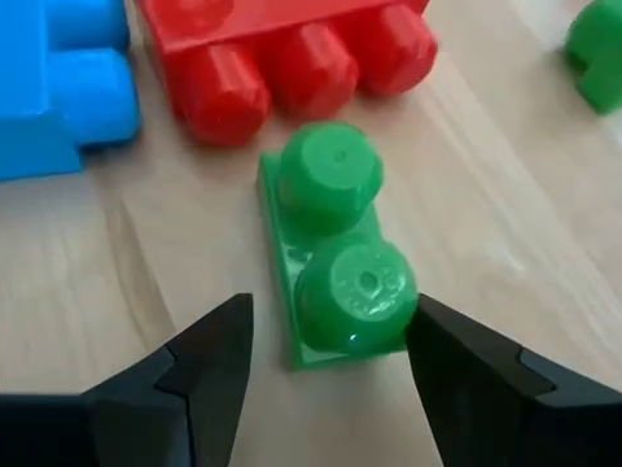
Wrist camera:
- To guard the red three-stud block at pixel (244,51) against a sideways collision with the blue block at pixel (8,91), on which side of the red three-stud block at pixel (244,51) should a bumper go, right or left?
= left
- Which direction, left or right as seen by the camera, moves the small green block at pixel (345,279) horizontally farther from the blue block at pixel (8,91)?
= right
- To correct an aim that landed on the red three-stud block at pixel (244,51) when the small green block at pixel (345,279) was the target, which way in the image should it move, right or left?
= right
- Moving your eyes downward from the top of the picture, which do you hit first: the red three-stud block at pixel (244,51) or the small green block at pixel (345,279)?
= the red three-stud block
